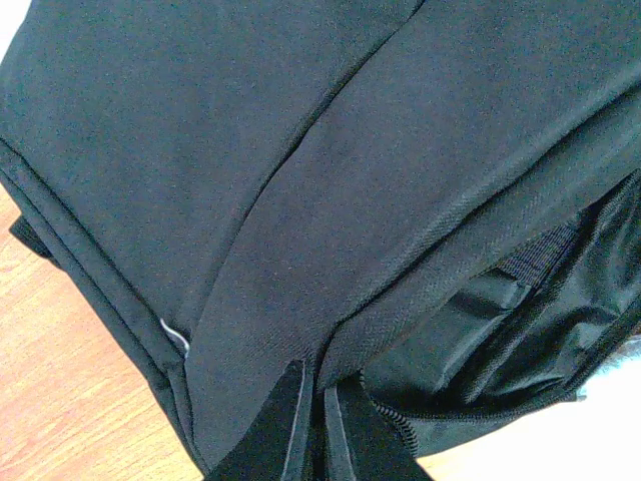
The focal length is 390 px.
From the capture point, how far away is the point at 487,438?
0.746 feet

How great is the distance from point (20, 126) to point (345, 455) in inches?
13.71

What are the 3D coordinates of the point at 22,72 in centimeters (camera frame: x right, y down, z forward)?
(-21.7, -12.5, 28.6)

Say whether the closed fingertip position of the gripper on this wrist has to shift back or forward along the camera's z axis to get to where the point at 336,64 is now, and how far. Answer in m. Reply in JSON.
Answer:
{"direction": "forward", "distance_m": 0.096}

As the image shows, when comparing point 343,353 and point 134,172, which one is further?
point 134,172

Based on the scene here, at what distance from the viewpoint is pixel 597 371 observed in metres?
0.21

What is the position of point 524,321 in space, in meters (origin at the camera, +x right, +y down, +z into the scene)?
(0.104, 0.039, 0.196)

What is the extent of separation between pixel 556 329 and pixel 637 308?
0.04 metres

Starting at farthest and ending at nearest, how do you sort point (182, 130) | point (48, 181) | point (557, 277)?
point (48, 181)
point (182, 130)
point (557, 277)

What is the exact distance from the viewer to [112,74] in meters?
0.25

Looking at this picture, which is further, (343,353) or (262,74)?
(262,74)

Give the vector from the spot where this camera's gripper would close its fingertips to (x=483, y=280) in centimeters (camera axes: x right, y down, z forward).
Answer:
(8.2, -1.6, 10.0)

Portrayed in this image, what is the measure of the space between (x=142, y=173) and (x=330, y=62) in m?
0.14

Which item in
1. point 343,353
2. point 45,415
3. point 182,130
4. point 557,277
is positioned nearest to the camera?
point 343,353

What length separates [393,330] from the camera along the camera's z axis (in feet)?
0.28

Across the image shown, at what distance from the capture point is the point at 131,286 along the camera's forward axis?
0.26m

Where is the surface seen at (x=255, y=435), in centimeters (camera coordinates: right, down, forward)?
(-1.0, 3.0, 6.1)

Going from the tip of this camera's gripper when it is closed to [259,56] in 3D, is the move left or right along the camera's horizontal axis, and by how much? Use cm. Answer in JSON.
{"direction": "left", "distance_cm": 3.2}

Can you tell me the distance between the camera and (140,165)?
25.2cm

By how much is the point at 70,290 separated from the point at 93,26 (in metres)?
0.23

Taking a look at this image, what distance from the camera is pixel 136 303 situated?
0.26 meters

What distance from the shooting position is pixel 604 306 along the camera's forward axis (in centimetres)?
20.0

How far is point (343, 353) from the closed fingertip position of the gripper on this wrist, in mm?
16

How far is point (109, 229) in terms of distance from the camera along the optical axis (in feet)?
0.87

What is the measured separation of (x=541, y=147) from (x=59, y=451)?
44.5 cm

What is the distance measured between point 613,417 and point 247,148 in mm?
241
